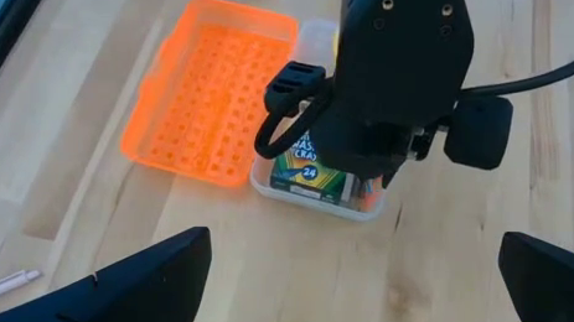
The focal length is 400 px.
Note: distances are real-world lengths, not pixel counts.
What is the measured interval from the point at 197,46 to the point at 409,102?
1.177ft

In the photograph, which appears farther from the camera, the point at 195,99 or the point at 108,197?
the point at 195,99

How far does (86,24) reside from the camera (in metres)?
0.520

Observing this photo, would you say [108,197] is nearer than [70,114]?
Yes

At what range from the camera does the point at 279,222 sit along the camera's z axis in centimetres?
41.1

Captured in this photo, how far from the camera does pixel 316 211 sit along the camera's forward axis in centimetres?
41.4

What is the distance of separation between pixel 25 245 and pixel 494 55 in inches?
22.26

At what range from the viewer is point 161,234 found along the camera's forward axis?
41.0 cm

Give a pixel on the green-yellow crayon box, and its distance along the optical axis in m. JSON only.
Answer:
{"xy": [309, 175], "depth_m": 0.385}

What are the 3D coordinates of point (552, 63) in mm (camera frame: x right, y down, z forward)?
(334, -123, 481)

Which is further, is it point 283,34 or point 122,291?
point 283,34

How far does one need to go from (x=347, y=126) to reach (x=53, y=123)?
1.204 feet

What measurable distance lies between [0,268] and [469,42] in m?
0.450

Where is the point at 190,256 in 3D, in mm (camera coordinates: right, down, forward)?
(-22, 22, 95)

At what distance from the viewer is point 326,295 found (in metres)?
0.380

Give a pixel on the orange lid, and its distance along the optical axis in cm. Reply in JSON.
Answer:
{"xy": [207, 84], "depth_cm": 47.4}

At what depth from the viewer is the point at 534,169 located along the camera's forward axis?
0.425 metres

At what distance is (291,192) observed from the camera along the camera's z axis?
39.0 centimetres

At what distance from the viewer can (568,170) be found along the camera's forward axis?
424mm
